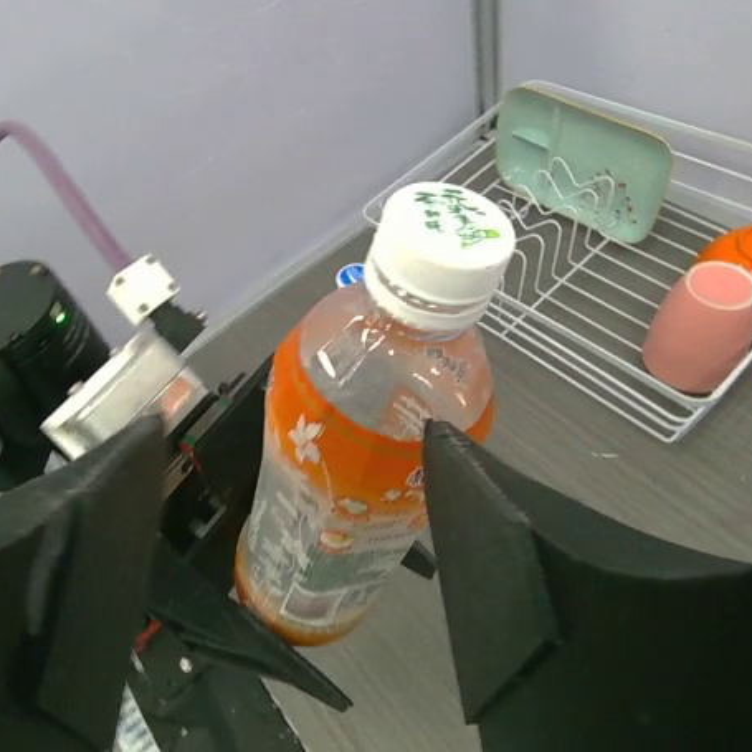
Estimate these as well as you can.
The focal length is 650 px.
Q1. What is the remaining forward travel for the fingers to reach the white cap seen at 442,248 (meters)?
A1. Around 0.019 meters to go.

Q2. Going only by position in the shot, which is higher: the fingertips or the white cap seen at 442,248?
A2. The white cap seen at 442,248 is higher in the shot.

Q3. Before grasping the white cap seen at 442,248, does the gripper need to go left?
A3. No

